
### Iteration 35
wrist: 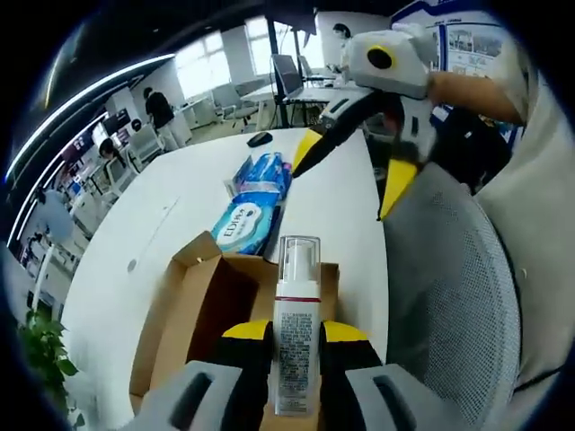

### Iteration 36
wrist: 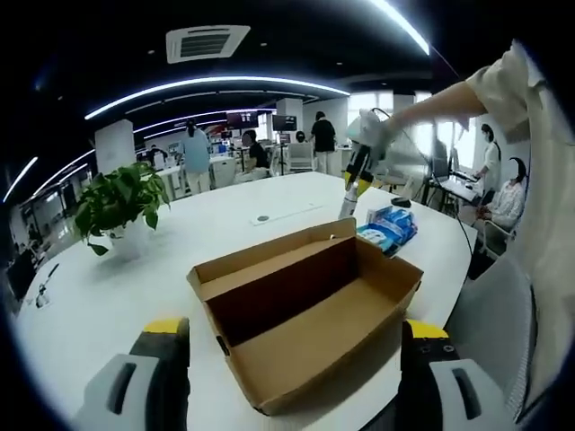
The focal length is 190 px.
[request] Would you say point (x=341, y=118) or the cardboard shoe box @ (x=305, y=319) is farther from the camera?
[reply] Point (x=341, y=118).
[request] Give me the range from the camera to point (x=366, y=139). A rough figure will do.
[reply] ~13 inches.
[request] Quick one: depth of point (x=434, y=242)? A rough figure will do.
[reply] ~19 inches.
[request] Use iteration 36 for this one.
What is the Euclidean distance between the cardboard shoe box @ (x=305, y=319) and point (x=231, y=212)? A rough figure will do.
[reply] ~22 inches.
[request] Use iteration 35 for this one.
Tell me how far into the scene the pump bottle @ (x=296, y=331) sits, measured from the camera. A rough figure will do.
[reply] ~4 inches.
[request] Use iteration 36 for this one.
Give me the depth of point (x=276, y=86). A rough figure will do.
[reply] ~155 inches.
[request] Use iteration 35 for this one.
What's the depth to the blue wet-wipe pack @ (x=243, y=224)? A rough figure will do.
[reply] ~13 inches.
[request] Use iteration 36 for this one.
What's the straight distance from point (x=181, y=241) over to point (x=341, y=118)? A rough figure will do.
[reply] ~223 inches.
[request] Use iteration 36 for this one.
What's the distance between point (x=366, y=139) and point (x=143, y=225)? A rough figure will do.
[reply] ~26 inches.
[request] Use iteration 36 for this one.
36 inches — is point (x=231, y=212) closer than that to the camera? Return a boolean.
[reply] True
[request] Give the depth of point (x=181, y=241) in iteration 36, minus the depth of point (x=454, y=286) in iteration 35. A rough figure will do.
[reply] 13 inches.
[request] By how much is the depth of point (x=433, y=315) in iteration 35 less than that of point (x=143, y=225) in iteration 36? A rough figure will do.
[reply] 10 inches.
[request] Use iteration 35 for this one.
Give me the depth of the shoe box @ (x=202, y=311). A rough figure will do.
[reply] ~8 inches.
